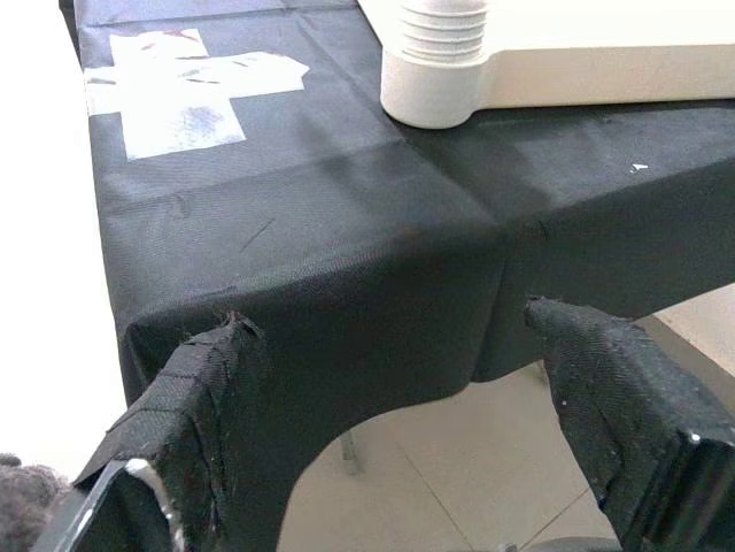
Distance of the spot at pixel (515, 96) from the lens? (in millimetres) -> 294 millimetres
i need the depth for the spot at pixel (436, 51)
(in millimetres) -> 246 millimetres
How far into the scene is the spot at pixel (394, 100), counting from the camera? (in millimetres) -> 275 millimetres
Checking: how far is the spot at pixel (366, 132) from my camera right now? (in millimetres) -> 275 millimetres
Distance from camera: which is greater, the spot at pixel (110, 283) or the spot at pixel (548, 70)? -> The spot at pixel (548, 70)
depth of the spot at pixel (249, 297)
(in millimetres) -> 194 millimetres
